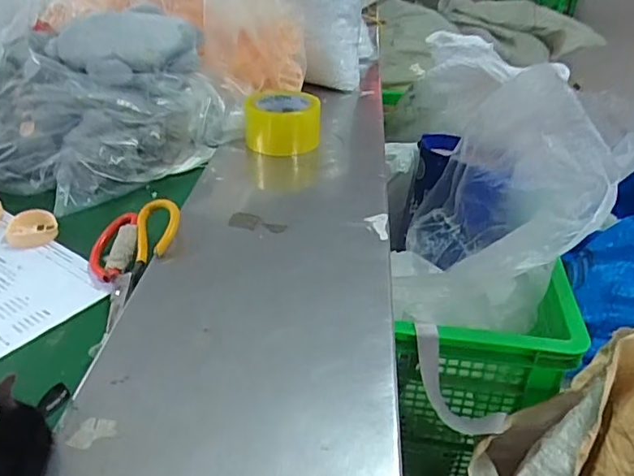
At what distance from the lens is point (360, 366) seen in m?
0.435

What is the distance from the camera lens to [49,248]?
59.2cm

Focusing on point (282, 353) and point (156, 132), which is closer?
point (282, 353)

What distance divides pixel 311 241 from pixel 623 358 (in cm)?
44.5

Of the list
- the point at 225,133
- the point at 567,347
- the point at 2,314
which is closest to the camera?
the point at 2,314

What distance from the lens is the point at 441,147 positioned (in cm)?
121.3

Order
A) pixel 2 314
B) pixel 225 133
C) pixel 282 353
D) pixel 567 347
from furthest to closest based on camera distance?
pixel 225 133 → pixel 567 347 → pixel 2 314 → pixel 282 353

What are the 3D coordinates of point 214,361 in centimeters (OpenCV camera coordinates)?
(-8.1, 9.9, 42.7)

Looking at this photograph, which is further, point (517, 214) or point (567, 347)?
point (517, 214)

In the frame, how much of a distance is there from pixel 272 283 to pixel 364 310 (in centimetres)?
9.3

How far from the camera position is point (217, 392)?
0.400 m

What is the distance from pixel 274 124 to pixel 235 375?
408 millimetres

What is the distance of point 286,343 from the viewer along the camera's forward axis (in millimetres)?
453

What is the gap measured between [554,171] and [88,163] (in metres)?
0.673

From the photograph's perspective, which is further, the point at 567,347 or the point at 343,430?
the point at 567,347

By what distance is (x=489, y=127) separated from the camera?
948 mm

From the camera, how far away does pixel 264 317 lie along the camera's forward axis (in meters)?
0.481

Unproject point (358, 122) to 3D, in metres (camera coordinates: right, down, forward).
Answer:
(0.074, -0.208, 0.977)

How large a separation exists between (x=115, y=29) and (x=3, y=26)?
0.144 m

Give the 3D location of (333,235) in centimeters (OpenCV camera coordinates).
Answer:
(1.7, -0.3, 57.9)

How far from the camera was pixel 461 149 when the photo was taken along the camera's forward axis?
0.997 metres

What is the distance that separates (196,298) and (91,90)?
36.2 centimetres

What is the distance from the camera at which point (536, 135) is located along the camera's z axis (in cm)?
88.7
